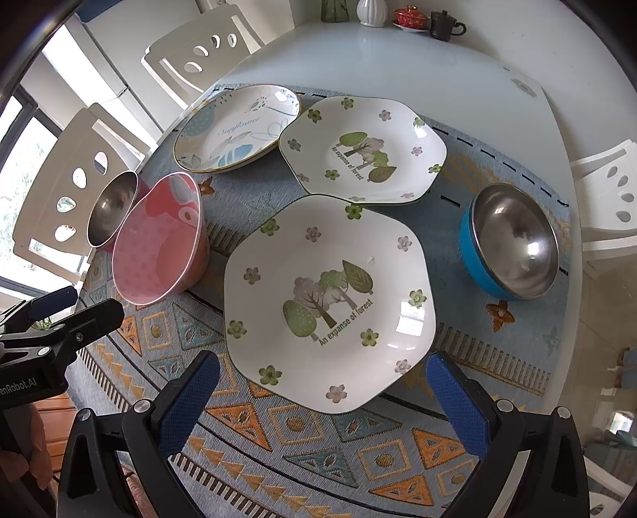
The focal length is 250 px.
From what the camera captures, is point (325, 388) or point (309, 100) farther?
point (309, 100)

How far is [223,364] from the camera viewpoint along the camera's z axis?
0.767ft

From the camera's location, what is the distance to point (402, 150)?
253mm

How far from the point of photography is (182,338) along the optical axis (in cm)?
25.1

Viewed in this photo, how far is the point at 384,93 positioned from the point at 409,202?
0.214 m

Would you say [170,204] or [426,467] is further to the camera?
[170,204]

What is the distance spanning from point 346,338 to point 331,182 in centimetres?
16.5

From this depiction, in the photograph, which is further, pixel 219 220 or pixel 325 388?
pixel 219 220

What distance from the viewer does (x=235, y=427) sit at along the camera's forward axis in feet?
0.708

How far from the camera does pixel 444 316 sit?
0.211 m

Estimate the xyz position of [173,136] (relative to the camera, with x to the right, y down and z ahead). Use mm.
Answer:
(-292, -280, 372)

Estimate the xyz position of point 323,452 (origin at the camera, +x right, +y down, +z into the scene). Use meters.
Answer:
(0.004, 0.171, 0.195)

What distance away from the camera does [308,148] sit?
0.903ft

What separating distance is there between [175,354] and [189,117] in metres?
0.452

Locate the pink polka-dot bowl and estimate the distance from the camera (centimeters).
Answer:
[157,247], 27.0 centimeters

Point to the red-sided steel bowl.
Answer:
(110,207)

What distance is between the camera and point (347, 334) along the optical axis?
0.708 feet

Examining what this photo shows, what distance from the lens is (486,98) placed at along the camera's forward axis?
252 millimetres

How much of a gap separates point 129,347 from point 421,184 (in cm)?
43.1
